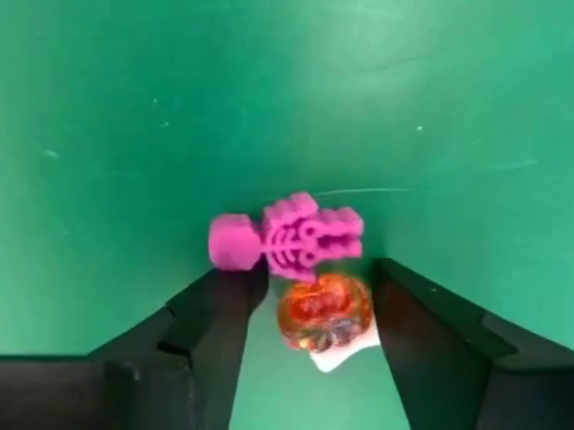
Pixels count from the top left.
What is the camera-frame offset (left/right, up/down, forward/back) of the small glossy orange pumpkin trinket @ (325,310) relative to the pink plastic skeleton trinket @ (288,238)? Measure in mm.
Right by 9 mm, then down by 17 mm, then forward by 10 mm.
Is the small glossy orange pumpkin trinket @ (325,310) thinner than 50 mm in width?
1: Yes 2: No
1
